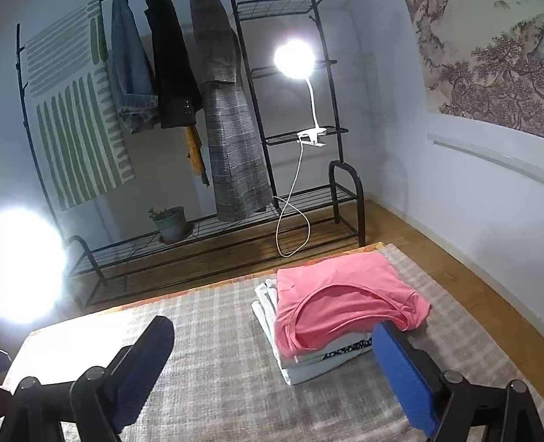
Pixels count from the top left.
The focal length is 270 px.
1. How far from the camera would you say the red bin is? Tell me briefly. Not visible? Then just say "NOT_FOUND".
NOT_FOUND
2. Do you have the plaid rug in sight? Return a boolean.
True
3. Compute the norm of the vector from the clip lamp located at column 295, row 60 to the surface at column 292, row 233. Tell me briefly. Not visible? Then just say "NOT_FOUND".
About 91.5 centimetres, straight-line.
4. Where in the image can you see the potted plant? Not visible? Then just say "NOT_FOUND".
column 171, row 223
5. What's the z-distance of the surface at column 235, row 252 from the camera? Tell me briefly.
Somewhere near 139.7 centimetres.
